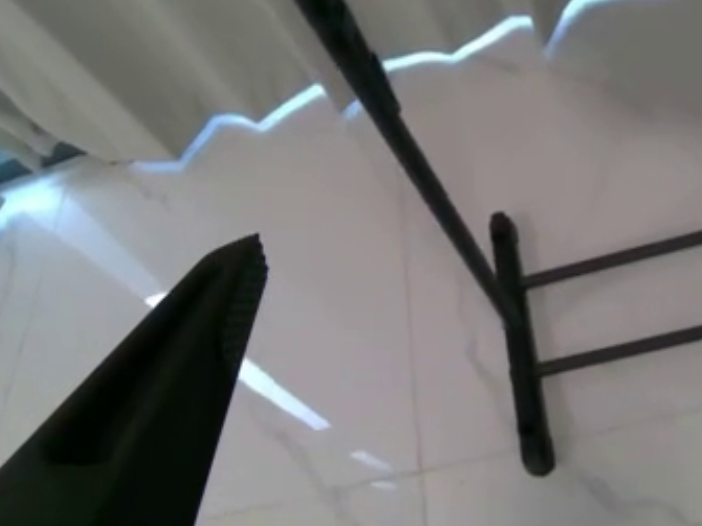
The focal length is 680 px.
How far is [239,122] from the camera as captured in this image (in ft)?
4.951

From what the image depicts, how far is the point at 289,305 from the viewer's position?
46.48 inches

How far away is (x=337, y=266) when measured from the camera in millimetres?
1184

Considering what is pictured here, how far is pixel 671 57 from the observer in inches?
43.29

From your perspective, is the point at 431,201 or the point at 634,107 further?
the point at 634,107

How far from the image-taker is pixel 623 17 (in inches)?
47.00

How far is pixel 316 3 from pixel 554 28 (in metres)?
0.857

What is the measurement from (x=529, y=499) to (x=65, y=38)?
111.2 centimetres

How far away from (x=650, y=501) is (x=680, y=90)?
26.48 inches

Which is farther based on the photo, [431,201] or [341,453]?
[341,453]

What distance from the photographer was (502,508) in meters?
0.842

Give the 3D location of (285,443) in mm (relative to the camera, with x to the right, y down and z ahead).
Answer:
(-93, 270, 1041)

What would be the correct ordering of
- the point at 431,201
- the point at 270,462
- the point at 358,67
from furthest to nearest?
the point at 270,462 → the point at 431,201 → the point at 358,67

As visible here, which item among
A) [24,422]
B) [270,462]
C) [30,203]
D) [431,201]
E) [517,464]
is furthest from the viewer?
[30,203]

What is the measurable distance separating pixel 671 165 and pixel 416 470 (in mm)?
596

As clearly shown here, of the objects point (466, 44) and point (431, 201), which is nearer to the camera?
point (431, 201)

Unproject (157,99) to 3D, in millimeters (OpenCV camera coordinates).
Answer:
(-375, -327, 1445)

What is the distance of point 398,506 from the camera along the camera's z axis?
90.8cm

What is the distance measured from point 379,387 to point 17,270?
0.937 metres

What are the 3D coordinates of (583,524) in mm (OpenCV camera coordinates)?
(281, 318, 784)

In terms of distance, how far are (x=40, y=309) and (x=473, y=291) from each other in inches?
35.66

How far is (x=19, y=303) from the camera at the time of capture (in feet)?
4.946

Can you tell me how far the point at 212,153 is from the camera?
1504 millimetres
